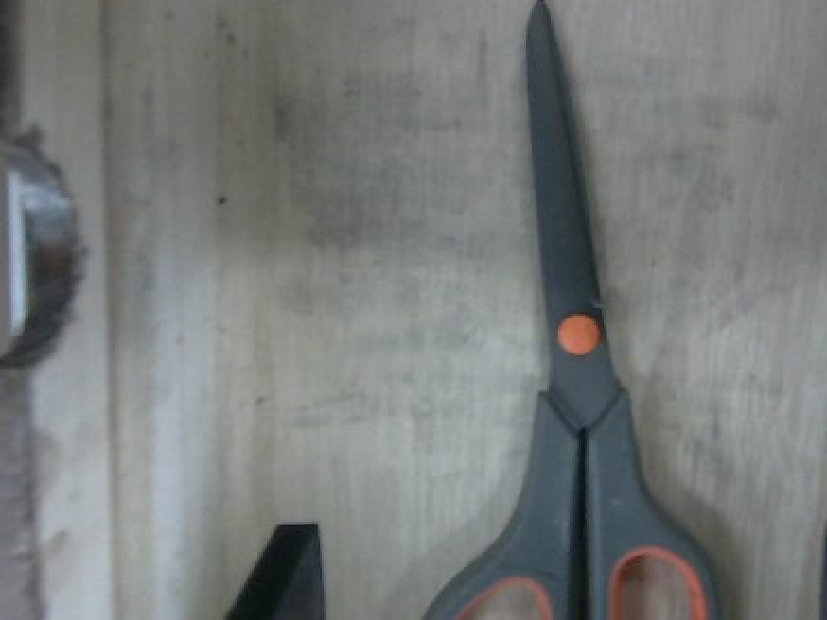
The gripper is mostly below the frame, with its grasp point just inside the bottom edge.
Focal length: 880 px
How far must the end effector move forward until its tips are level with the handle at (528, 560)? about 3.7 centimetres
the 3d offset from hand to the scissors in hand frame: 0.7 centimetres right, then 0.1 centimetres up, then 4.0 centimetres forward
